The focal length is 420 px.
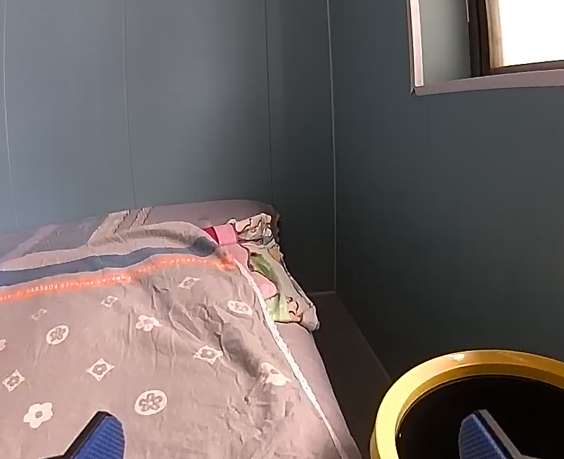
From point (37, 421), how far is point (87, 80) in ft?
5.086

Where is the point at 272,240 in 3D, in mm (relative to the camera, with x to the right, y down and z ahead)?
(-26, 28, 1095)

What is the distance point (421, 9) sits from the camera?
2.960 ft

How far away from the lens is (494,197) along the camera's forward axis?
0.677m

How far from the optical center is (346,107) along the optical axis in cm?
153.9

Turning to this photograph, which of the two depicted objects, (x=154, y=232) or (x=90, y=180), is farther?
(x=90, y=180)

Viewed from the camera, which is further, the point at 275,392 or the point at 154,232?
the point at 154,232

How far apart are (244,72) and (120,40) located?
55.4 cm

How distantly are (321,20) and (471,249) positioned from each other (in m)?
1.308

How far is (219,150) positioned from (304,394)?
1406mm

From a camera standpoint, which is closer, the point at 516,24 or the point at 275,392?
the point at 275,392

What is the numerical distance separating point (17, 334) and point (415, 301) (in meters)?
0.925

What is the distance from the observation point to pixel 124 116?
5.386ft

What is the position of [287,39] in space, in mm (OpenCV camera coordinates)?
(17, -815, 1652)

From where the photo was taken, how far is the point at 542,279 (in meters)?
0.549

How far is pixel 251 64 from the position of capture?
5.448 ft

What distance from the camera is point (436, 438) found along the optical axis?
0.375m

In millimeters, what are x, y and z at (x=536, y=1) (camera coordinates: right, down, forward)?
(532, -522, 682)

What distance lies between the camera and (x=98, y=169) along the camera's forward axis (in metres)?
1.677

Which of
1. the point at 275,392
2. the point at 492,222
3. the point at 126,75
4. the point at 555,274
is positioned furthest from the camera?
the point at 126,75

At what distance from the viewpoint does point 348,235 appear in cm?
164.6

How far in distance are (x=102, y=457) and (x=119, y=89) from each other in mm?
1776

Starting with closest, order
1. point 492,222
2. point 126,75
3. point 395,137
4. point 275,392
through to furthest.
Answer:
point 275,392 → point 492,222 → point 395,137 → point 126,75
